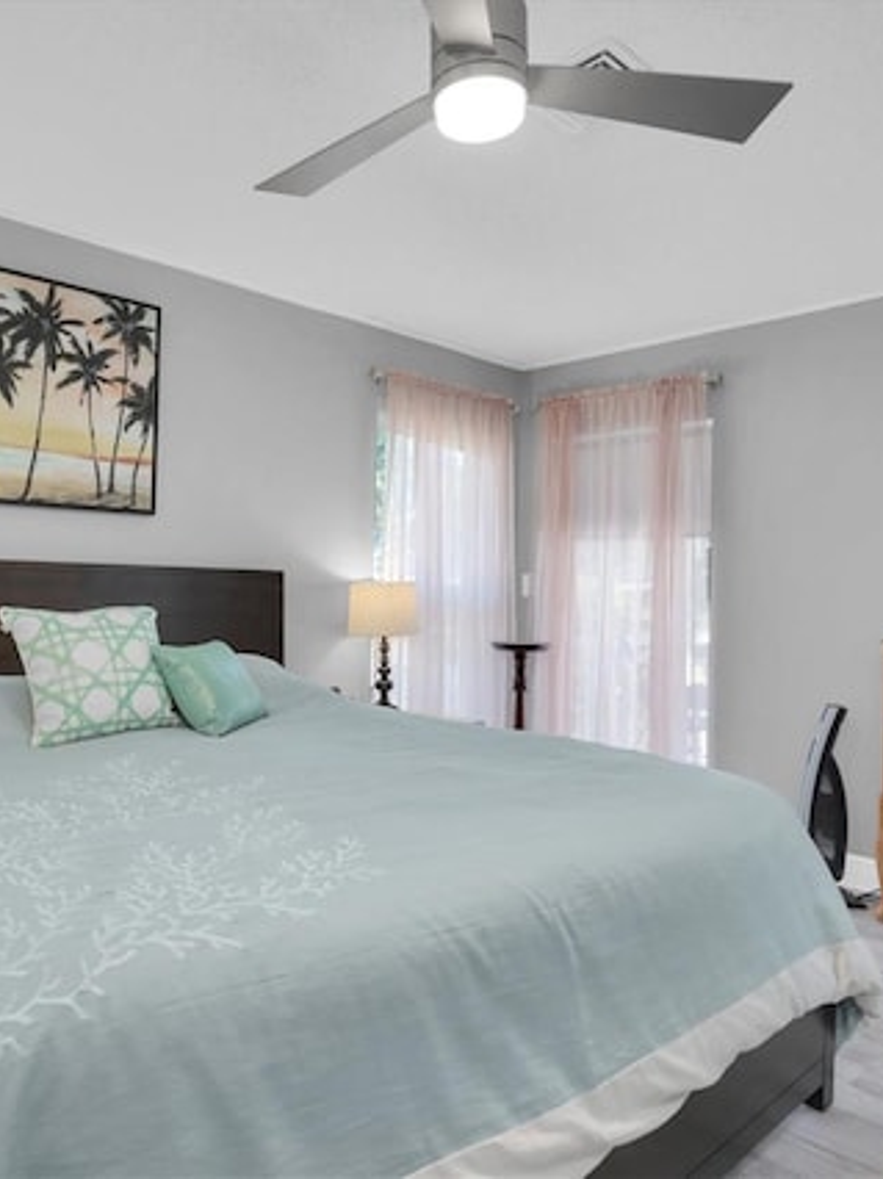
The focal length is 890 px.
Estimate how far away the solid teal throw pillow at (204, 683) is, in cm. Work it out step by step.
Endpoints: (187, 645), (230, 733)
Physical size ≈ 29.4 cm
Apparent size = sqrt((230 - 187)^2 + (733 - 645)^2) = 98 px
Depth = focal length * physical size / apparent size = 890 * 29.4 / 98 = 267.0 cm
